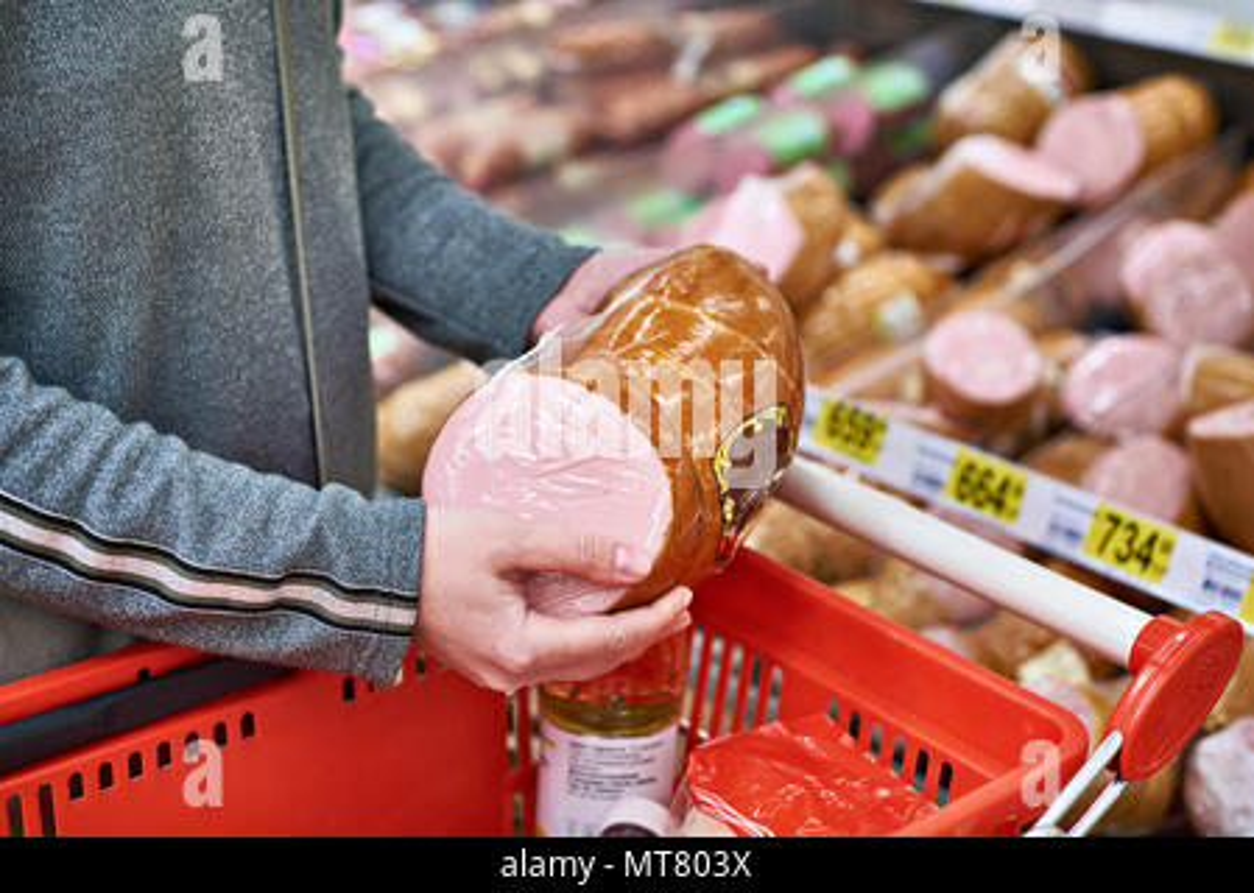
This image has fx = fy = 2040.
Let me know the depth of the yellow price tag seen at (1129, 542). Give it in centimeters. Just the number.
129
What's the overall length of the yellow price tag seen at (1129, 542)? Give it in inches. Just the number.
2
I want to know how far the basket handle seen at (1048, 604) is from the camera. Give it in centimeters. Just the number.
105
